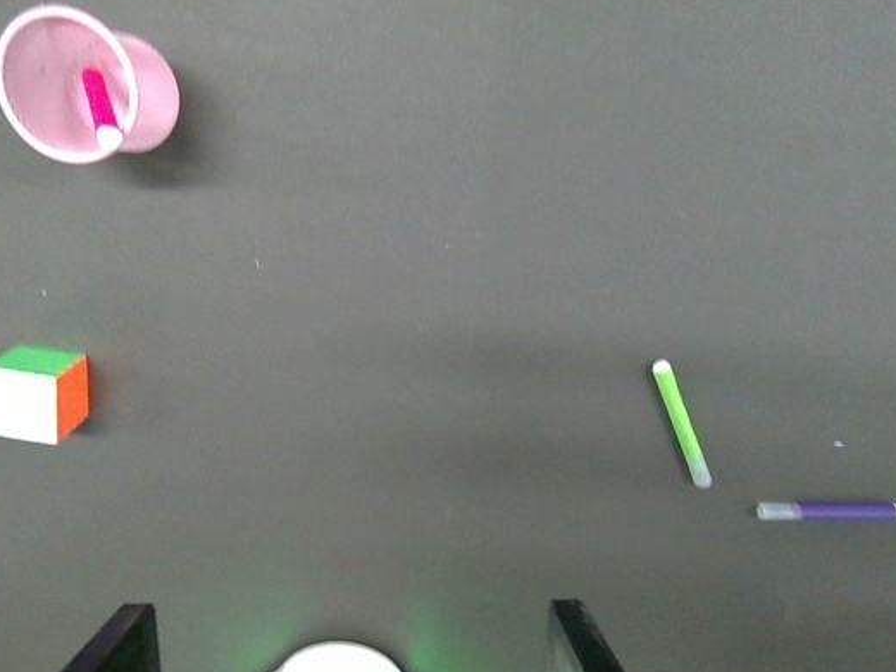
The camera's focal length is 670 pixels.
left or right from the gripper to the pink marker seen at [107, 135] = Left.
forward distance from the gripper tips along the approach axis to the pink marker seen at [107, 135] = 27.9 centimetres.
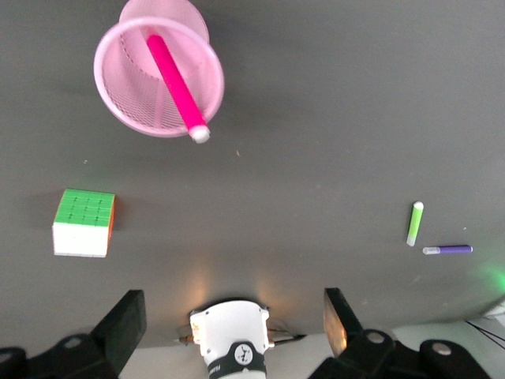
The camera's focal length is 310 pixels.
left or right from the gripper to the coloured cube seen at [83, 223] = Left.
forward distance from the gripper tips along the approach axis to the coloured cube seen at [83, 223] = 20.7 centimetres.
